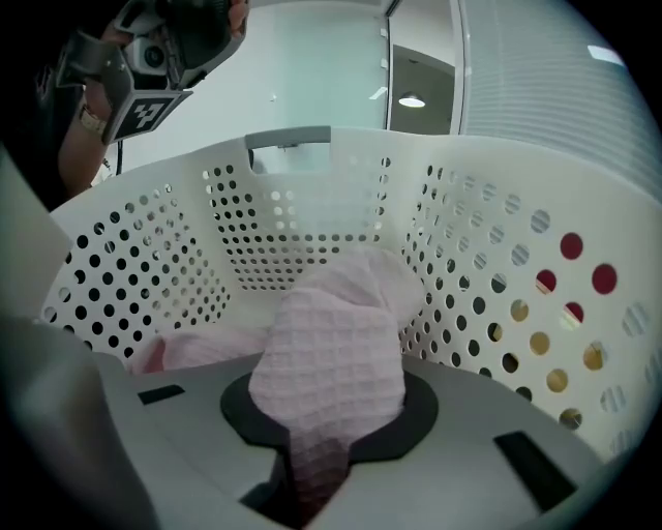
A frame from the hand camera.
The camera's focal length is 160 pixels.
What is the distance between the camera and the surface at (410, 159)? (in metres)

0.132

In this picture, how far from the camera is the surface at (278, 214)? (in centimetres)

17.5

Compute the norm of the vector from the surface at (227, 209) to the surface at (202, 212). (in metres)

0.037

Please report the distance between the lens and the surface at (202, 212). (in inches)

6.3

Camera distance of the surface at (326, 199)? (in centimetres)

16.4

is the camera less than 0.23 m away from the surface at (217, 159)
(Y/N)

Y

